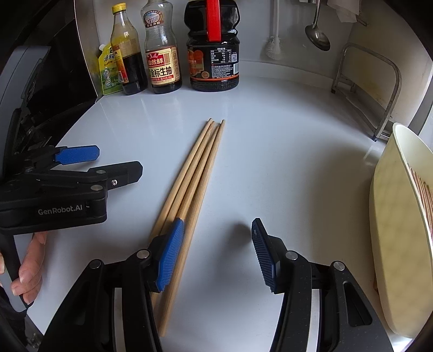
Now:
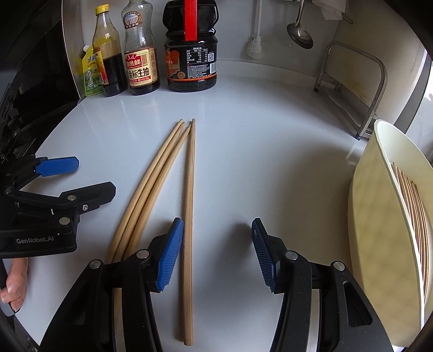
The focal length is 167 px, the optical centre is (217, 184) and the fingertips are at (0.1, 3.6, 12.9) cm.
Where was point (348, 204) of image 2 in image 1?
[370, 203]
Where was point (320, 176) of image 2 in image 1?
[343, 176]
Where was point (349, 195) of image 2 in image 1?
[370, 194]
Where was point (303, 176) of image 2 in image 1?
[328, 176]
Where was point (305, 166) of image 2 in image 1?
[329, 166]
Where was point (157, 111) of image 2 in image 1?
[180, 110]
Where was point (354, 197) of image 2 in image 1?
[375, 196]
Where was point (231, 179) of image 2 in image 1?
[264, 178]
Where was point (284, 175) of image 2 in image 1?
[311, 175]
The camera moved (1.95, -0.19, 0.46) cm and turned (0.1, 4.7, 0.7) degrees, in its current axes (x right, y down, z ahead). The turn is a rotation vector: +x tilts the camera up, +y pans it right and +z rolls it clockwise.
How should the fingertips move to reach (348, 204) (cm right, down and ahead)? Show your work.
Same point in image 1: (370, 203)
Lens distortion: too large to triangulate
Depth: about 12.5 cm
Right of the camera: about 12.9 cm
Down from the camera: about 2.0 cm
Offset = (right, down, depth) - fingertips = (12.9, 2.0, 12.5) - (0.1, 3.6, 12.9) = (12.8, -1.6, -0.4) cm
Would the fingertips close on that exact spot? no
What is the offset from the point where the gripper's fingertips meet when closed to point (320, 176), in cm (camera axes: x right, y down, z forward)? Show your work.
Same point in image 1: (343, 176)
Lens distortion: too large to triangulate
Depth: about 16.4 cm
Right of the camera: about 11.7 cm
Down from the camera: about -0.8 cm
Offset = (right, down, depth) - fingertips = (11.7, -0.8, 16.4) - (0.1, 3.6, 12.9) = (11.6, -4.4, 3.5) cm
Would the fingertips close on that exact spot? no
